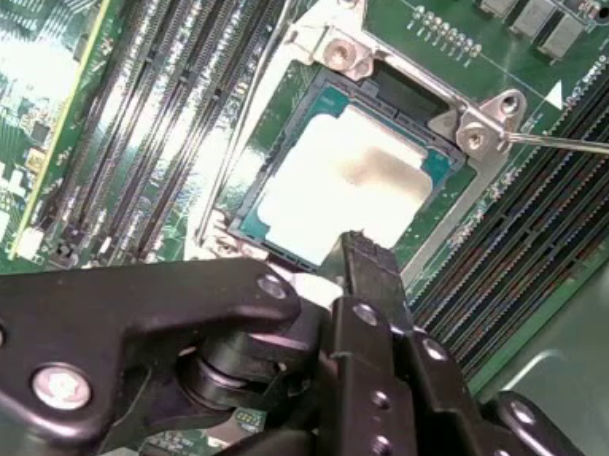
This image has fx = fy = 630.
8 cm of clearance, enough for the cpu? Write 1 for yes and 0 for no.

1

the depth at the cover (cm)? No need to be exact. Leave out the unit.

18

